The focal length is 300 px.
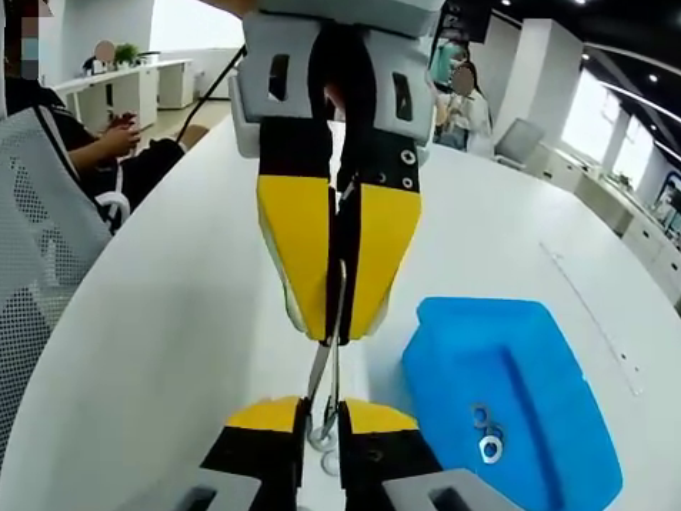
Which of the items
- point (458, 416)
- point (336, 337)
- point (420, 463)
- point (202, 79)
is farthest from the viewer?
point (202, 79)

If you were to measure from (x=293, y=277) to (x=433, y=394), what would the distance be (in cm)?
11.9

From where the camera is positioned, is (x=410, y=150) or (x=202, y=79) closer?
(x=410, y=150)

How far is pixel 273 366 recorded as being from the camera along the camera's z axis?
17.8cm

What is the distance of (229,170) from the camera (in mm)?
380

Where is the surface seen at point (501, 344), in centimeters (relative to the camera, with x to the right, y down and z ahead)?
(13.5, 7.3, 21.8)

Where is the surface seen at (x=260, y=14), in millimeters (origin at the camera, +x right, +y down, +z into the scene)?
(-32, -103, 95)

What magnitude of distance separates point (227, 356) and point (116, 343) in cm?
8.1

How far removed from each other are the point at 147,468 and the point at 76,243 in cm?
21.5

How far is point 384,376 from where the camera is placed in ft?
0.62

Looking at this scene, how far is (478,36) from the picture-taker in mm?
1289

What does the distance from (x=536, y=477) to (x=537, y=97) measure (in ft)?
14.49

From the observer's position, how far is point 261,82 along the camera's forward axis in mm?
90

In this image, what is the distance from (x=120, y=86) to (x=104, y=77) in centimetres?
38.4

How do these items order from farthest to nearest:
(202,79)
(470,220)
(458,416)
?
(202,79), (470,220), (458,416)

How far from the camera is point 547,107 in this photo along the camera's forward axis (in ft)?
10.01

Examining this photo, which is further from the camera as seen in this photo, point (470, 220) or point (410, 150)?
point (470, 220)

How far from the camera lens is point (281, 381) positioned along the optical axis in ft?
0.56

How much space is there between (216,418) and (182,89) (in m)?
4.31

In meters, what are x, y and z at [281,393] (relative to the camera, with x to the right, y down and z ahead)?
(-0.034, 0.082, 0.164)

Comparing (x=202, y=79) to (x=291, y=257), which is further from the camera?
(x=202, y=79)

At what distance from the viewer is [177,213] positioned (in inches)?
11.13

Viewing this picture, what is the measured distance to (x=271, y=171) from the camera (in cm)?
8.4
